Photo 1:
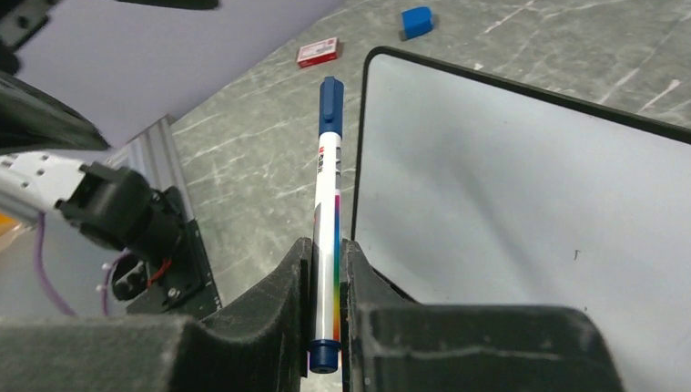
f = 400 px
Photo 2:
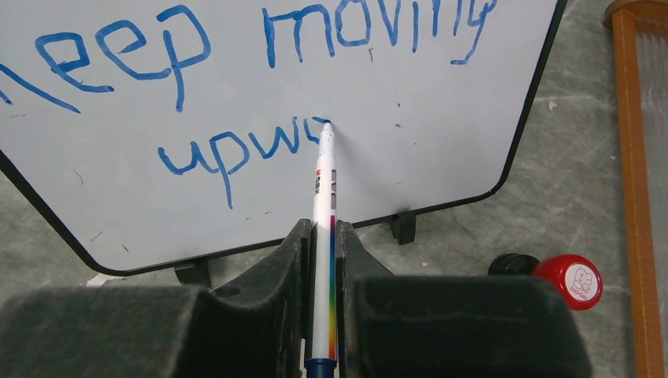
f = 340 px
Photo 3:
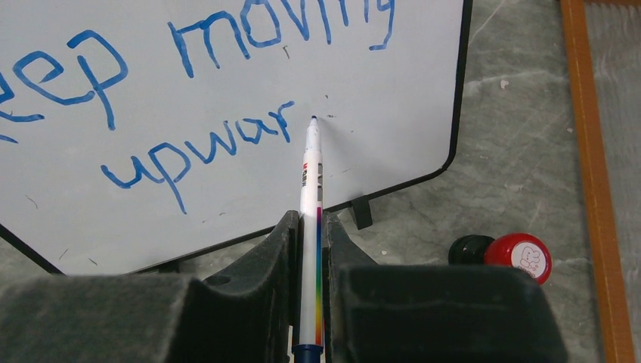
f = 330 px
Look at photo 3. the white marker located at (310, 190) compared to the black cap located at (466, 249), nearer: The white marker
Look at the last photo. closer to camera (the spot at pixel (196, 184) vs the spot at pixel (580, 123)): The spot at pixel (196, 184)
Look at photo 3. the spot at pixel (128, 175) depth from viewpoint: 7.8 inches
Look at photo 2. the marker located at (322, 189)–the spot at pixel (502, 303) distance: 4.9 inches
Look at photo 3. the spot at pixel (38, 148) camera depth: 7.0 inches
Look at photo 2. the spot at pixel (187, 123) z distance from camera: 6.8 inches
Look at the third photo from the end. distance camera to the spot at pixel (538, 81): 18.3 inches
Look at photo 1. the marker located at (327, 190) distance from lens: 6.1 inches
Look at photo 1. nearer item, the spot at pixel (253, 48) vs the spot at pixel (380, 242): The spot at pixel (380, 242)
